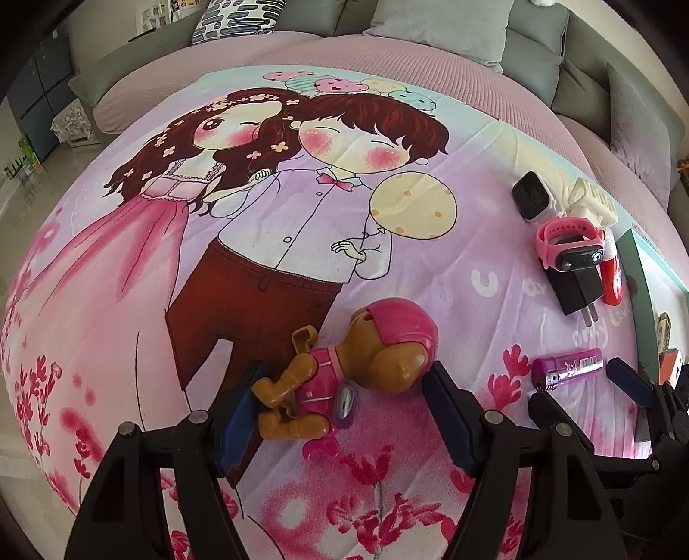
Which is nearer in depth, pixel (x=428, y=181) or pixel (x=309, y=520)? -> pixel (x=309, y=520)
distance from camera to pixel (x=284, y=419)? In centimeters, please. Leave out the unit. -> 8.9
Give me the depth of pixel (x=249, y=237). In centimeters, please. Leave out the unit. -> 14.4
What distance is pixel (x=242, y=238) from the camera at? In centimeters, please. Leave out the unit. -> 14.3
